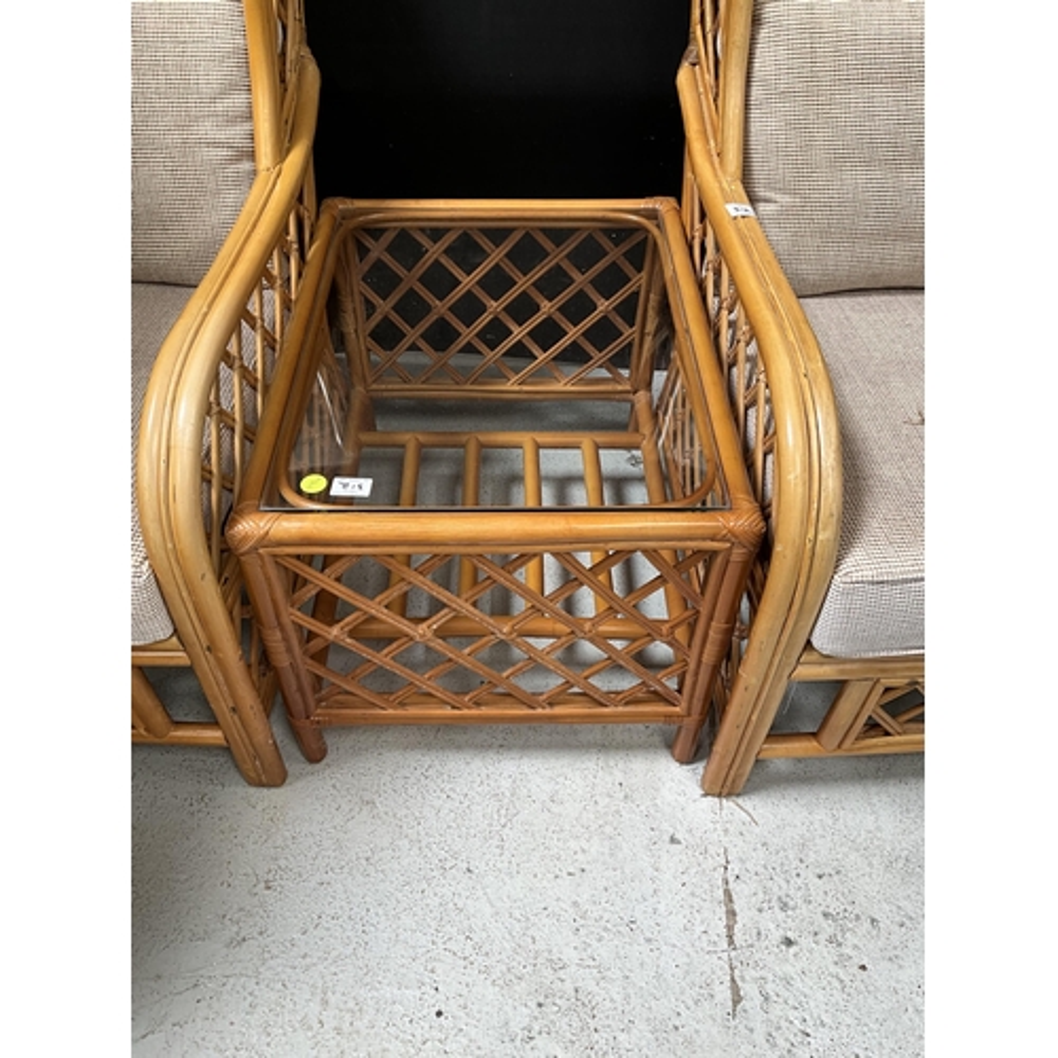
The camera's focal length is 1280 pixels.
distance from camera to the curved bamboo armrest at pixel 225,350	1.32 metres
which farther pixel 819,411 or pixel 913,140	pixel 913,140
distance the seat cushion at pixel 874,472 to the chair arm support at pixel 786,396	0.16 metres
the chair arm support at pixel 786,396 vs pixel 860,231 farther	pixel 860,231
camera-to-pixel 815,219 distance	1.56 metres
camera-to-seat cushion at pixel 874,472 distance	1.37 metres
